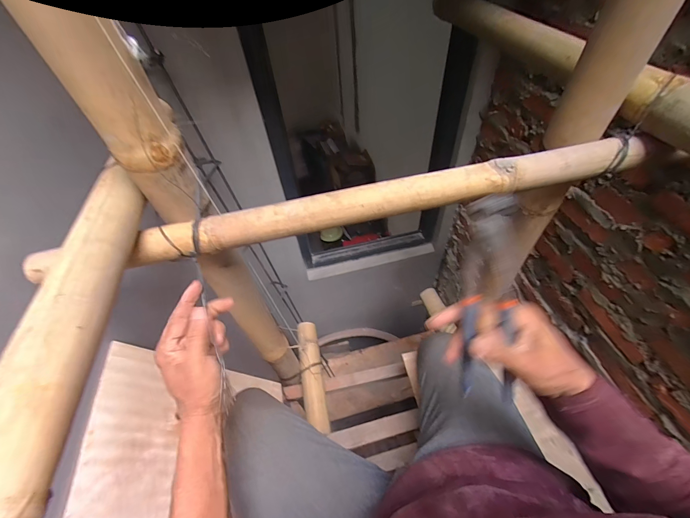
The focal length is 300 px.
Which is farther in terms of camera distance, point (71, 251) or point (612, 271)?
point (612, 271)

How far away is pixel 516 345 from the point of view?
0.970 feet

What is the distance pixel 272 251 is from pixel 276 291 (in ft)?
1.650

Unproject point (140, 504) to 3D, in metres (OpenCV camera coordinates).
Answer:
(-0.281, 0.336, 0.413)

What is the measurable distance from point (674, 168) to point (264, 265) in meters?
1.047

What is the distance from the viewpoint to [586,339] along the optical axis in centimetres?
79.5

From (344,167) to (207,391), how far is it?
7.680 feet

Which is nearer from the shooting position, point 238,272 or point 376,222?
point 238,272

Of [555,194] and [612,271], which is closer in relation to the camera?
[555,194]

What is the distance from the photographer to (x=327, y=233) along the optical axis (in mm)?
2473

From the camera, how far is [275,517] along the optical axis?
39.4 centimetres

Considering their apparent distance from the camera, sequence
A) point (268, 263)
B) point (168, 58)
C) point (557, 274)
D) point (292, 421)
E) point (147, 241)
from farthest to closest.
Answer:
point (268, 263), point (557, 274), point (168, 58), point (292, 421), point (147, 241)

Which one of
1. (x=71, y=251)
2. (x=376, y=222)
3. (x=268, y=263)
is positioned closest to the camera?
(x=71, y=251)

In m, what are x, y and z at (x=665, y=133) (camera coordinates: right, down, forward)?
(0.403, -0.158, 0.378)

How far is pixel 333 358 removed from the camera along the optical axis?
5.841 ft

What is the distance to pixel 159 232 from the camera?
36.4 centimetres

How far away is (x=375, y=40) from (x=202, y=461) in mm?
2294

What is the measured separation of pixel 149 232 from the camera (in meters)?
0.365

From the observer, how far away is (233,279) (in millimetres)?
531

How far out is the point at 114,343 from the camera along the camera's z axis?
19.18 inches

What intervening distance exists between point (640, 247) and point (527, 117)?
16.18 inches

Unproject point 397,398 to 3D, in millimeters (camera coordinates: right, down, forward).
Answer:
(302, 794, 1719)

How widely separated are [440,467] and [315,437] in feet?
0.637
